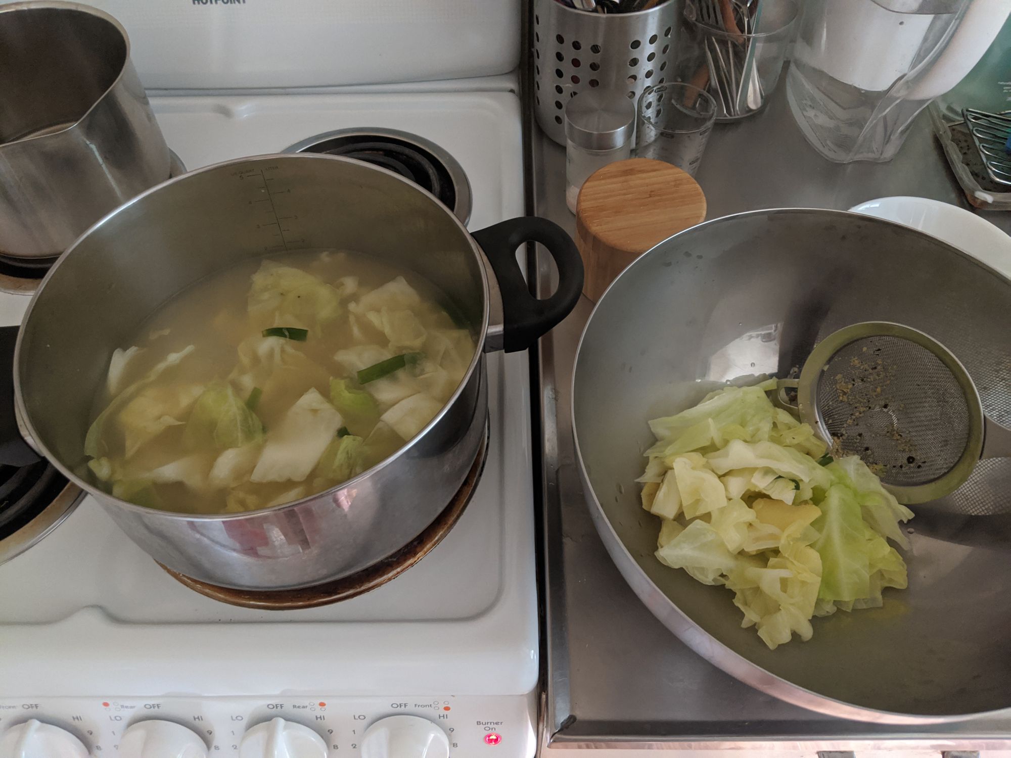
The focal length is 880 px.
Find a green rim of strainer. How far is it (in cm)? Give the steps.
Position in the image: (944, 358)
Edge pixels: (821, 341), (974, 465)
Size in pixels = √((974 - 821)² + (465 - 341)²) = 197 px
True size ≈ 13.5 cm
Distance from the camera = focal length · true size / size in pixels = 880 · 13.5 / 197 = 60.3 cm
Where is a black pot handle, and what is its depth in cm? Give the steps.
Position in the image: (516, 288)
Edge pixels: (524, 216), (537, 339)
Size in pixels = √((537 - 524)² + (339 - 216)²) = 124 px
True size ≈ 7.5 cm
Distance from the camera = focal length · true size / size in pixels = 880 · 7.5 / 124 = 53.2 cm
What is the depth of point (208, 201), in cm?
62.3
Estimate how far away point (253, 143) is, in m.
0.755
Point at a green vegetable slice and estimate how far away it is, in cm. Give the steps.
Position in the image: (221, 420)
Edge pixels: (186, 421), (259, 419)
Size in pixels = √((259 - 186)² + (421 - 419)²) = 73 px
True size ≈ 4.7 cm
Distance from the camera = focal length · true size / size in pixels = 880 · 4.7 / 73 = 56.7 cm
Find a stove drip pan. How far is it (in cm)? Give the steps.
Position in the image: (359, 577)
Edge pixels: (213, 598), (480, 477)
Size in pixels = √((480 - 213)² + (598 - 477)²) = 293 px
True size ≈ 17.6 cm
Distance from the camera = focal length · true size / size in pixels = 880 · 17.6 / 293 = 52.9 cm
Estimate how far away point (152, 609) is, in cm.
52.0
